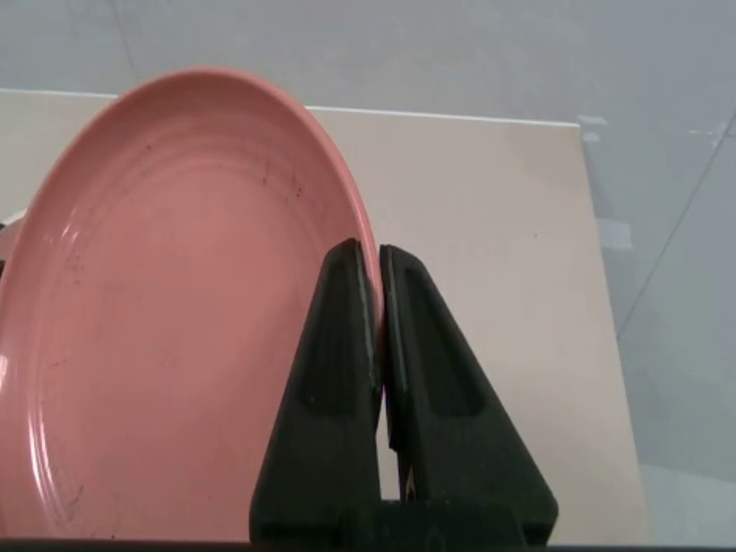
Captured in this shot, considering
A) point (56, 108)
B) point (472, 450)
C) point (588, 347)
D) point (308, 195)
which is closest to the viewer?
point (472, 450)

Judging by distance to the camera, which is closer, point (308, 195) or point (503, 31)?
point (308, 195)

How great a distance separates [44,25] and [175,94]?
729 mm

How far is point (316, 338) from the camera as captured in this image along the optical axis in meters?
0.092

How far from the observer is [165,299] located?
167 millimetres

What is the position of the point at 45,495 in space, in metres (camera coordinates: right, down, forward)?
(-0.110, 0.075, 0.166)

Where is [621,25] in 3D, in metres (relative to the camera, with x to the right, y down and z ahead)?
(0.269, -0.268, 0.555)

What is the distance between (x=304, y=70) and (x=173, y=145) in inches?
21.34

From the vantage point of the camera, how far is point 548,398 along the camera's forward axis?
16.11 inches

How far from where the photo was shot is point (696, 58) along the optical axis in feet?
1.852

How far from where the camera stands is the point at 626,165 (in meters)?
0.666

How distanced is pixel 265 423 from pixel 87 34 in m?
0.761

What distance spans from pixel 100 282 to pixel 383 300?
124mm

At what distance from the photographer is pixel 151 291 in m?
0.169

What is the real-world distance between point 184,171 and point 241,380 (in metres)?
0.074

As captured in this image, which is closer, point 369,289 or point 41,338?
point 369,289

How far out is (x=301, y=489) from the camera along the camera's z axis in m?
0.067

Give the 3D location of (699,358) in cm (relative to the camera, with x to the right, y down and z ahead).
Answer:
(54.7, 13.7, 87.5)

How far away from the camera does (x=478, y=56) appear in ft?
1.990

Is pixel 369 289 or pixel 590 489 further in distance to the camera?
pixel 590 489

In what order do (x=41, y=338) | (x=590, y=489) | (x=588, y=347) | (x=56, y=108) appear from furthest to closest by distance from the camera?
(x=56, y=108), (x=588, y=347), (x=590, y=489), (x=41, y=338)

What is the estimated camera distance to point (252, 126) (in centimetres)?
15.3

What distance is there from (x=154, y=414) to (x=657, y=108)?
0.649 meters
